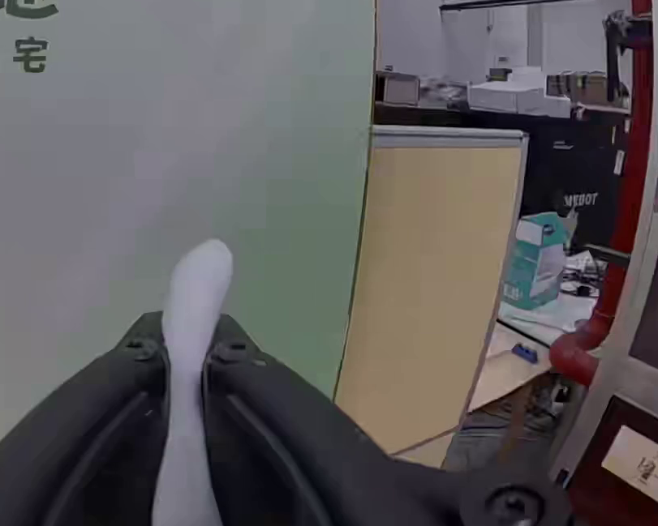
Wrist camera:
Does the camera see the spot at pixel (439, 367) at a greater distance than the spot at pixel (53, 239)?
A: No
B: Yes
B: Yes
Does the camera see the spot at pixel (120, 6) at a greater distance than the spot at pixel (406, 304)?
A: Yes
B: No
B: No
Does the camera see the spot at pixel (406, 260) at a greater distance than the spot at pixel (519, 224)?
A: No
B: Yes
A: No
